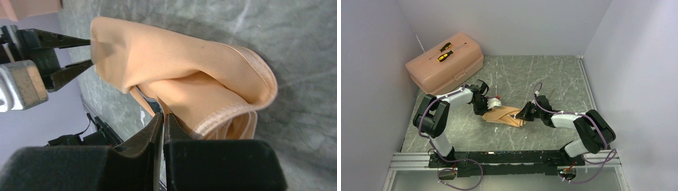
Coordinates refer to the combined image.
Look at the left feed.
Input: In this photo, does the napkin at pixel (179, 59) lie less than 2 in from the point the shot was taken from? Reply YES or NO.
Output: NO
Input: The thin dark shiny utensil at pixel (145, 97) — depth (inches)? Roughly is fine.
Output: Around 8 in
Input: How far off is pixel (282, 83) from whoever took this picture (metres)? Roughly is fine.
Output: Around 0.10 m
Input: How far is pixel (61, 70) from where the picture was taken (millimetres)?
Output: Around 226 mm
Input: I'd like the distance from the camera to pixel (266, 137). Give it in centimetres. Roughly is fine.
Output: Around 12 cm
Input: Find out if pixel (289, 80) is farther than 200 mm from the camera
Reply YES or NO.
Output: NO
